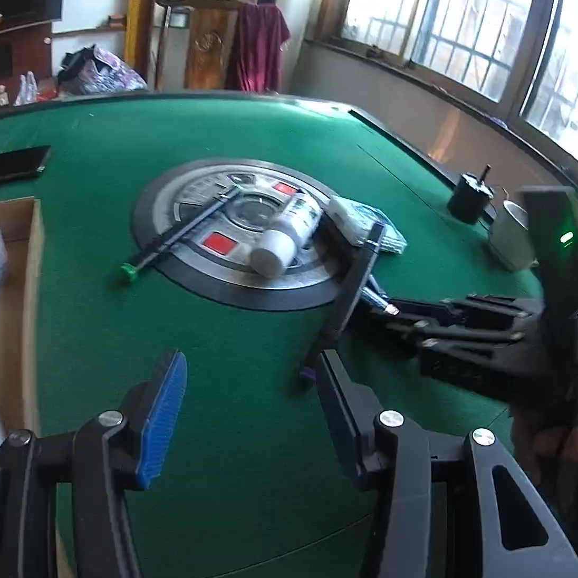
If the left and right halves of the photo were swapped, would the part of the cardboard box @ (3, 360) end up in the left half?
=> no
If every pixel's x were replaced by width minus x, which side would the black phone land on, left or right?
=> right
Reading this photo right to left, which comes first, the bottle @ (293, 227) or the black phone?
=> the bottle
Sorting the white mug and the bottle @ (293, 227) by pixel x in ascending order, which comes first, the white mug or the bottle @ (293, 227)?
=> the bottle
